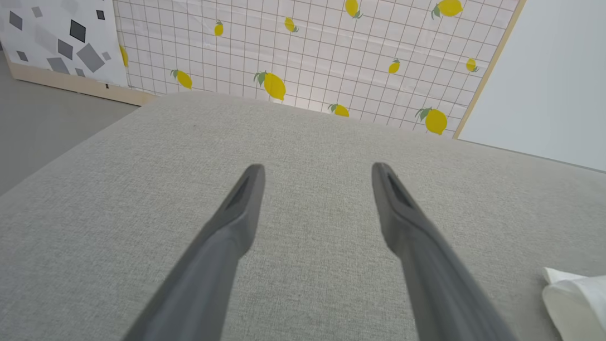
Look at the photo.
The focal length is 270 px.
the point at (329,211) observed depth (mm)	266
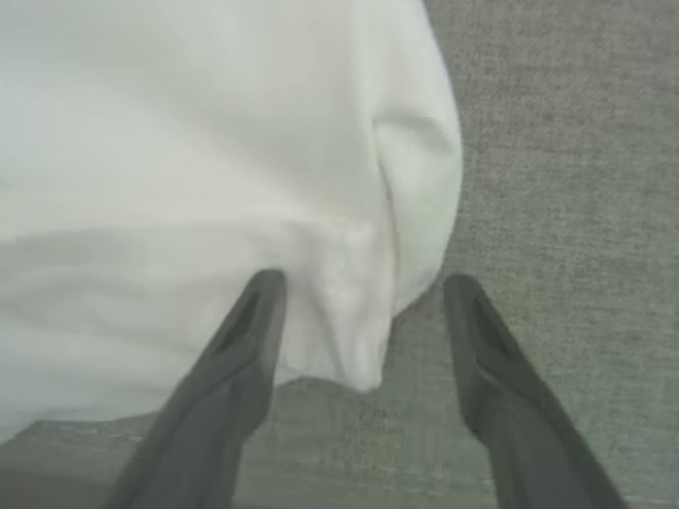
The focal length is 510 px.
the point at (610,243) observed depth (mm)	105
